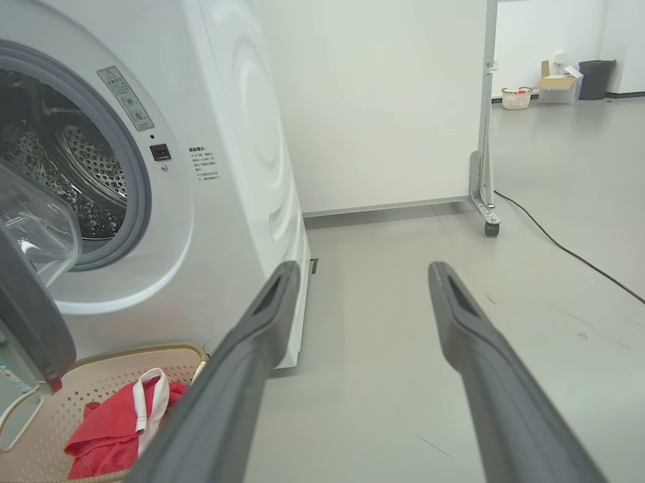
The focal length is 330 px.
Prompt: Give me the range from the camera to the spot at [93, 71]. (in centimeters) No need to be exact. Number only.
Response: 43

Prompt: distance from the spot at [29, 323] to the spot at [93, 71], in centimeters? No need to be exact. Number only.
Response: 31

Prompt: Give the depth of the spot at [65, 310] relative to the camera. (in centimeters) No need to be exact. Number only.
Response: 57

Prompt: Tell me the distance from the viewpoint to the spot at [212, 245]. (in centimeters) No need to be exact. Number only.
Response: 52

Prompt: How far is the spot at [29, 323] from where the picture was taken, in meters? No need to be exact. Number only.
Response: 0.29

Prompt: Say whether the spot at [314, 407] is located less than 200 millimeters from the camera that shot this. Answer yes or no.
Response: No.

